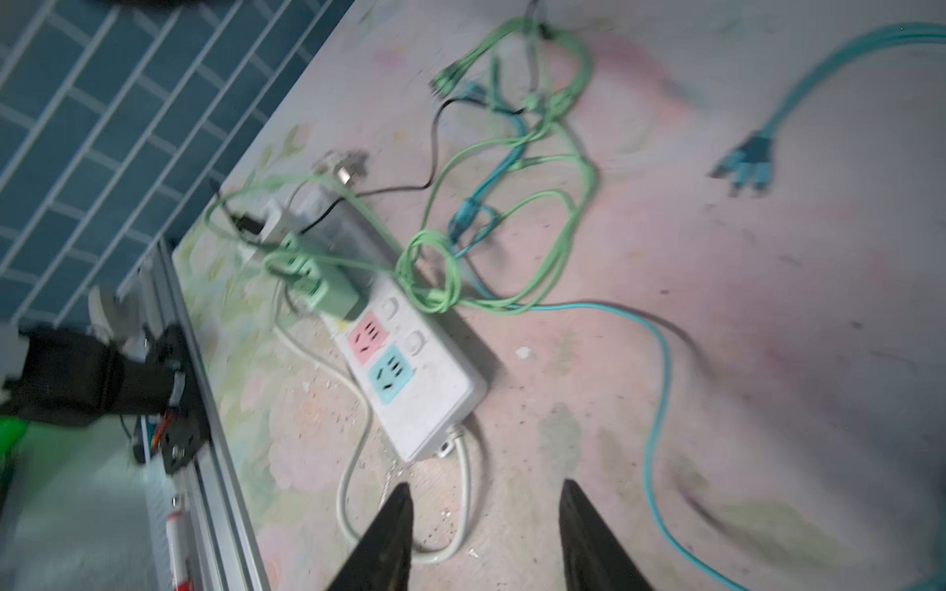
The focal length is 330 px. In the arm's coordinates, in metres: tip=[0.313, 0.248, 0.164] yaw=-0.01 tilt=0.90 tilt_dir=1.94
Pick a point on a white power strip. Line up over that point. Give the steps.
White power strip: pixel (434, 404)
Going straight down, the gripper lands at: (572, 463)
Error right in the image: about -0.089 m
Error up in the image: about 0.036 m
Image right, in the arm's axes = (cos(yaw), sin(yaw)) = (cos(-0.01), sin(-0.01)) = (1.000, -0.010)
Image up, in the arm's axes = (-sin(yaw), cos(yaw)) = (0.010, 1.000)
Move = error right * image right + error up * image up = -0.089 * (1.000, -0.010) + 0.036 * (0.010, 1.000) = (-0.089, 0.037) m
New position = tip + move = (0.313, 0.248) + (-0.089, 0.037) = (0.224, 0.285) m
Length of the move = sqrt((-0.089)^2 + 0.037^2) = 0.096 m
Lined up already (within 0.02 m)? 0.096 >= 0.02, so no
